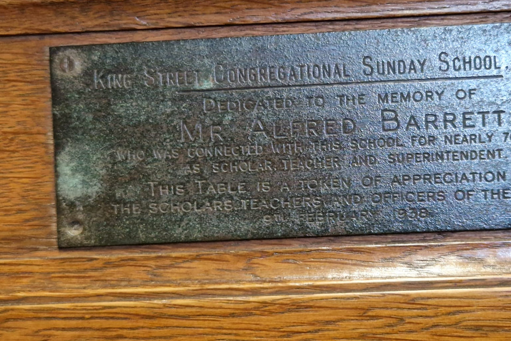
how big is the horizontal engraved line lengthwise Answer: 11.2 centimetres
